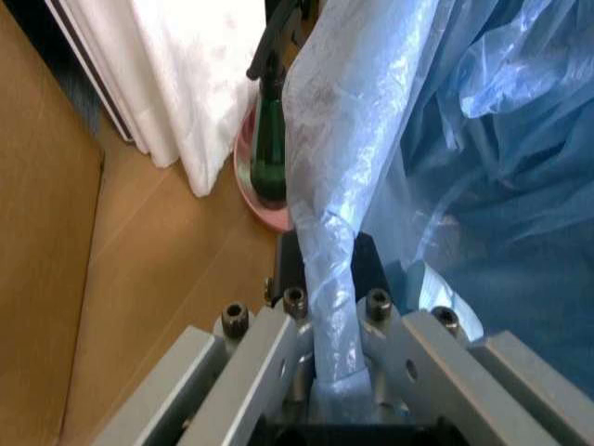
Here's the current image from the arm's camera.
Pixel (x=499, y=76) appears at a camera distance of 16 cm.
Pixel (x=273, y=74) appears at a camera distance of 33 cm.
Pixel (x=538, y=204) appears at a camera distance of 20 cm.
